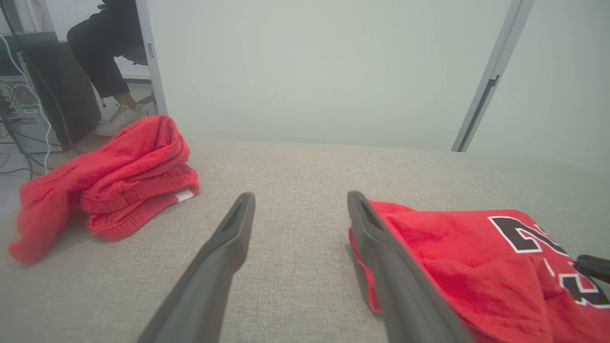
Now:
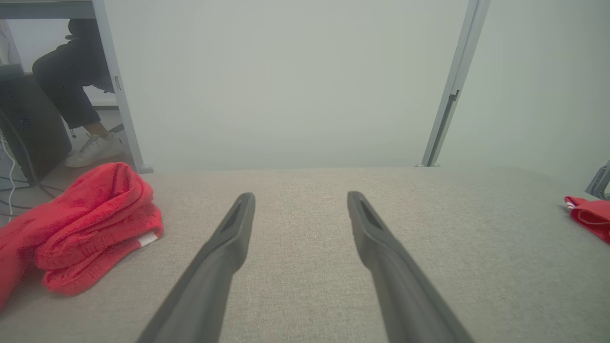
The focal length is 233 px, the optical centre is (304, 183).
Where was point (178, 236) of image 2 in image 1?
[213, 195]
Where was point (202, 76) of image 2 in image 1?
[233, 47]
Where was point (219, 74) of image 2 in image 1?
[250, 45]
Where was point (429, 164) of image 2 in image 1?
[458, 152]
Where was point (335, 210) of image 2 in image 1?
[366, 183]
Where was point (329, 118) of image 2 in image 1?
[358, 97]
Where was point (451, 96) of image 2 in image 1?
[490, 81]
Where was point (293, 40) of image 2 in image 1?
[328, 12]
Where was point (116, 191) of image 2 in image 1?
[159, 143]
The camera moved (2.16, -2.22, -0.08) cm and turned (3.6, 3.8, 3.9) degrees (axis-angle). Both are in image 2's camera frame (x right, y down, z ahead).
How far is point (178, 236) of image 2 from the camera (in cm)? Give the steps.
In image 1: (213, 195)
Lens distortion: small
Corrected for the turn = (213, 195) rotated by (-3.6, -3.8, -3.9) degrees = (196, 217)
Parallax in y = 217 - 236 = -19 px
Pixels from centre = 217 - 183 = 34 px
Depth = (focal length * move down - pixels from centre * move ahead) / parallax = (233 * (-2.22) - 34 * (-0.08)) / (-19) = (-517.26 - (-2.72)) / (-19) = -514.54 / (-19) = 27.1 cm
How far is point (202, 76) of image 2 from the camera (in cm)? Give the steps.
In image 1: (233, 47)
Lens distortion: small
Corrected for the turn = (233, 47) rotated by (-3.6, -3.8, -3.9) degrees = (210, 69)
Parallax in x = 210 - 202 = 8 px, too small to triangulate
Estimated depth ≈ 63.6 cm
